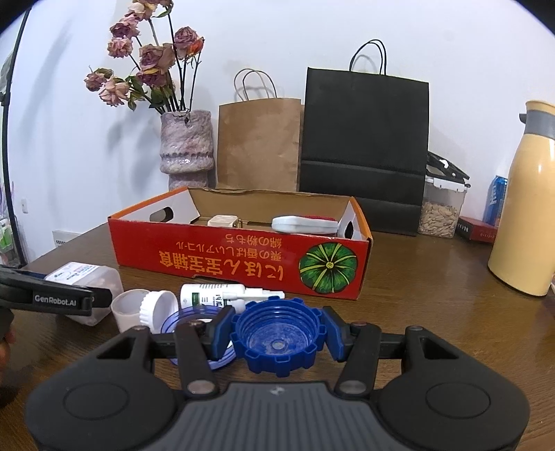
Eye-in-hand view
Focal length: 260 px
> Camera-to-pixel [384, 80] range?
39.0 cm
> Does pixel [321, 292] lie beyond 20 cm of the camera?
yep
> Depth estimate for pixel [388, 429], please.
4.1 cm
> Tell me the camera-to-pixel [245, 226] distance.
48.3 cm
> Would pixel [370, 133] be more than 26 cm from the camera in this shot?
yep
